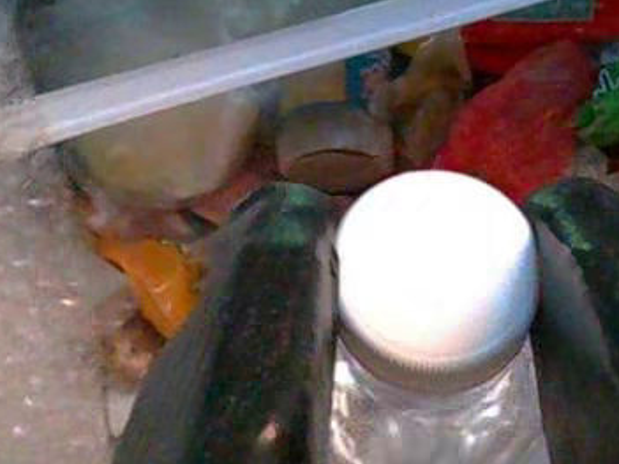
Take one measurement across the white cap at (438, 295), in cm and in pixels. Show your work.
Physical size ≈ 2.8 cm
Opposite edges: (433, 171), (442, 389)
Apparent size = √((442 - 433)² + (389 - 171)²) = 218 px
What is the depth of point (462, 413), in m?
0.102
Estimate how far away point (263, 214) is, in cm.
8.7
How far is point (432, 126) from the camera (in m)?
0.487
